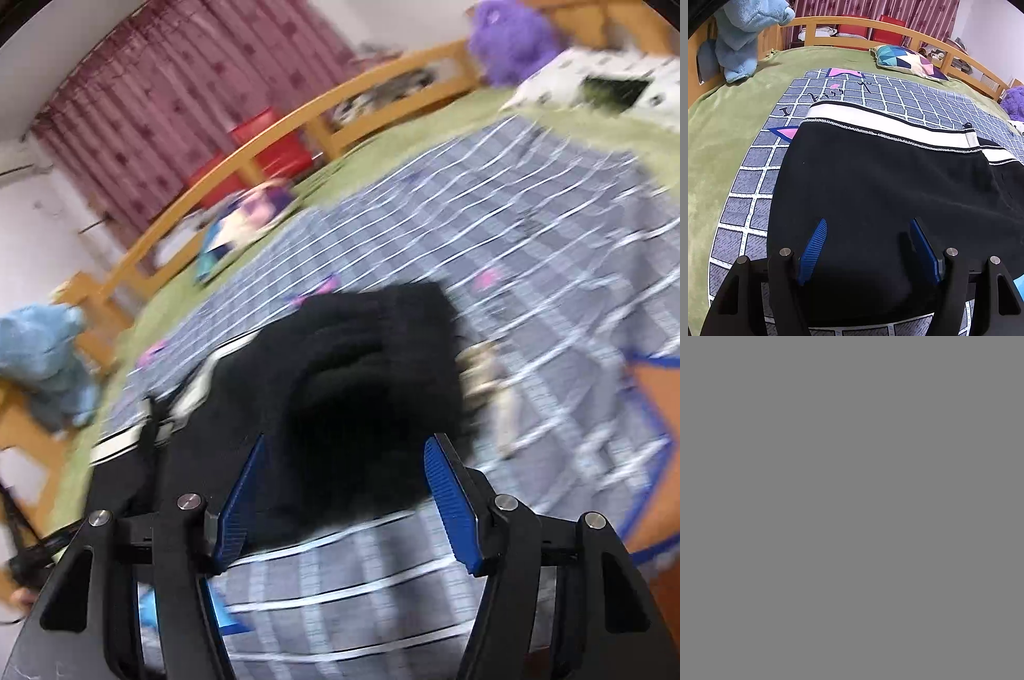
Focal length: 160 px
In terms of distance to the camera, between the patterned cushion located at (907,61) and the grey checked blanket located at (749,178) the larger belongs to the patterned cushion.
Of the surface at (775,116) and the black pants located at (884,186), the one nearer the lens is the black pants located at (884,186).
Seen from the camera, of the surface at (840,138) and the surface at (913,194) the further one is the surface at (840,138).
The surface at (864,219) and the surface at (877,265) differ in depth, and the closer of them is the surface at (877,265).
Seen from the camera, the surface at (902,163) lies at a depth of 168 mm.
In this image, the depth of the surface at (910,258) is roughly 100 mm.
